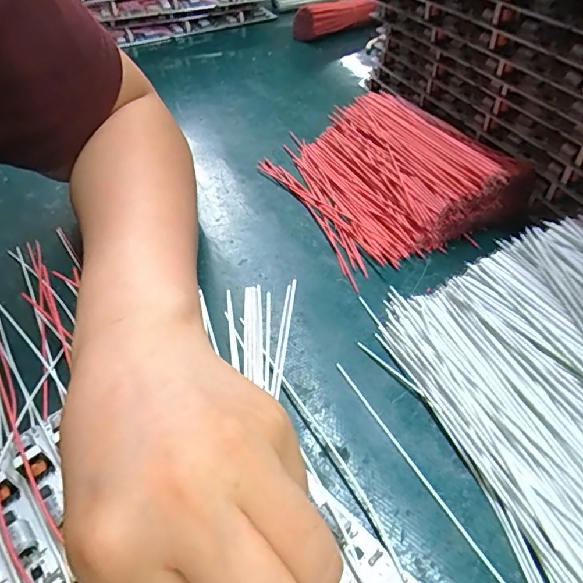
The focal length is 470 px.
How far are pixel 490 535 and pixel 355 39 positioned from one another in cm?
53.2

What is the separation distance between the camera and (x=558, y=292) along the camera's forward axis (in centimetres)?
23.0

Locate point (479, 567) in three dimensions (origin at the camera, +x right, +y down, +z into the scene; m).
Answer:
(0.068, 0.100, 0.169)

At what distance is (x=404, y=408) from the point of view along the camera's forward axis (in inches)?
8.53

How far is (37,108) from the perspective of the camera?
9.31 inches

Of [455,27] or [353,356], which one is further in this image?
[455,27]

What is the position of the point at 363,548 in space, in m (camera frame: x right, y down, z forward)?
(0.027, 0.095, 0.172)

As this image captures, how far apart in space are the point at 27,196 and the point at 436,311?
1.011ft

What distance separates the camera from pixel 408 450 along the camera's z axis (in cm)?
20.2

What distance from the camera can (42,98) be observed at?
0.235 m

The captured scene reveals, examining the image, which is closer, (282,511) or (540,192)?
(282,511)

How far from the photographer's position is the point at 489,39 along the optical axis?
297 millimetres

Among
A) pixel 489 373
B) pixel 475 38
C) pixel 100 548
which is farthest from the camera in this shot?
pixel 475 38

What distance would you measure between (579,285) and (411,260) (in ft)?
0.300

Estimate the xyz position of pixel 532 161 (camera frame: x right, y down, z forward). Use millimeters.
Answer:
(159, -86, 308)

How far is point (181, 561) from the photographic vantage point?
0.106 m

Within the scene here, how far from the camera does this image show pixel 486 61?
31.3 centimetres

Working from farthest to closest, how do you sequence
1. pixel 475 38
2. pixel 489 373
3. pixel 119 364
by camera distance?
1. pixel 475 38
2. pixel 489 373
3. pixel 119 364

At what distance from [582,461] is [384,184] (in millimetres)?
202

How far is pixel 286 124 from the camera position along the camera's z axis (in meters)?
0.421

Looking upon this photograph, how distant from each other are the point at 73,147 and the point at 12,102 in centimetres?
4.5

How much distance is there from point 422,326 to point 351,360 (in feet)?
0.139
